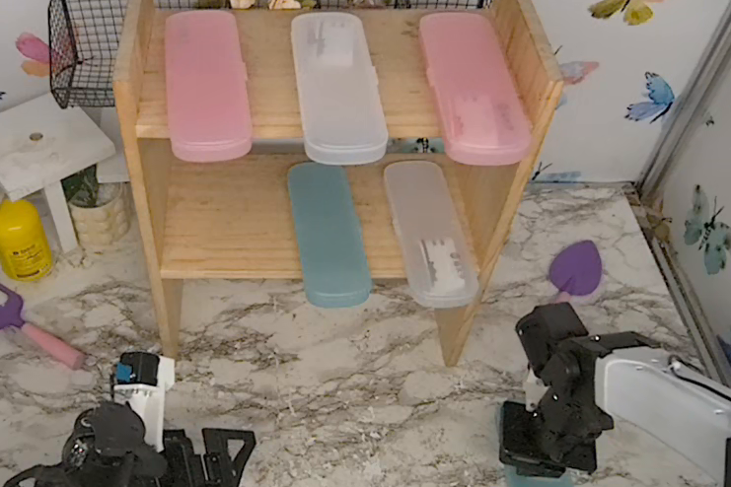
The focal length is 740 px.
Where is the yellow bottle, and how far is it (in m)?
(20, 244), 1.035 m
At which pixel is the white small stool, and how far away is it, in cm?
(36, 145), 97.3 cm
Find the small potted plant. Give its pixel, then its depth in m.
(100, 211), 1.084 m
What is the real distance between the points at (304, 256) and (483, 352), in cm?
34.0
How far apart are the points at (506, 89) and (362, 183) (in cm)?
26.8
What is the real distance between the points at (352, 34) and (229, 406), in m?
0.502
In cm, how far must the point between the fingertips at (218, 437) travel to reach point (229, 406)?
21.2
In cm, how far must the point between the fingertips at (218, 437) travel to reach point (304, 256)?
22.8
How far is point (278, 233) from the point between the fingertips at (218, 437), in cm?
25.6
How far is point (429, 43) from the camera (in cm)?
75.6
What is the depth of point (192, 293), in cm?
110.9
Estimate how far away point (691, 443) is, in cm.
56.6
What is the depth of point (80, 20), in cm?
99.2
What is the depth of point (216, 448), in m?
0.679
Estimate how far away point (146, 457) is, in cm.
59.4
